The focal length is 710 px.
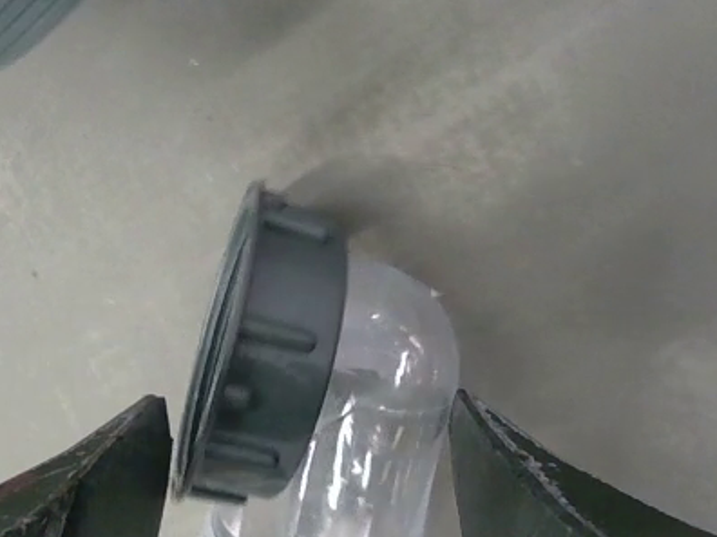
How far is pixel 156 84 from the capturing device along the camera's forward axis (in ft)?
0.604

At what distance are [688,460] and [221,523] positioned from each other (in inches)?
4.18

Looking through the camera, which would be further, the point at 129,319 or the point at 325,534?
the point at 129,319

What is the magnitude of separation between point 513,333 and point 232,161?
81mm

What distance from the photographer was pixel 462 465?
137 mm

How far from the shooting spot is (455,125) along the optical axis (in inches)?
6.44

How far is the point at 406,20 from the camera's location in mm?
163

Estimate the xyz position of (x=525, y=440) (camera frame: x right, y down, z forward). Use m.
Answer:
(0.028, 0.029, 0.118)

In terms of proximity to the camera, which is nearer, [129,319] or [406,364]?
[406,364]

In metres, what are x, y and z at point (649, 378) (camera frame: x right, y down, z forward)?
(0.065, 0.025, 0.160)

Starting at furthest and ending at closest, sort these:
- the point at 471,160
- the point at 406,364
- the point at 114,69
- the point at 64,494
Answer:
the point at 114,69 → the point at 471,160 → the point at 406,364 → the point at 64,494

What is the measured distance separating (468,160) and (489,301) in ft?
0.108

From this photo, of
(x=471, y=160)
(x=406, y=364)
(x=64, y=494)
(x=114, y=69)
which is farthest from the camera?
(x=114, y=69)

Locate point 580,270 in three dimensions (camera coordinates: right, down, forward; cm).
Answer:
(4.9, 0.1, 16.1)

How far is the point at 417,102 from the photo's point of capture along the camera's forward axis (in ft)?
0.542

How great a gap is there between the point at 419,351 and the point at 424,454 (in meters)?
0.023

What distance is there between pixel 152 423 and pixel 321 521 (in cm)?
4.2

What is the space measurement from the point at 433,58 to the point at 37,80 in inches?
4.33

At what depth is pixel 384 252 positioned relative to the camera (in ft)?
0.568

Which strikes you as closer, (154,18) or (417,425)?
(417,425)

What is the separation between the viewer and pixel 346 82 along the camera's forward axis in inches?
6.67

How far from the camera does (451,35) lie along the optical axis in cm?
16.1

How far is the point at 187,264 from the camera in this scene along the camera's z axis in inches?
7.48
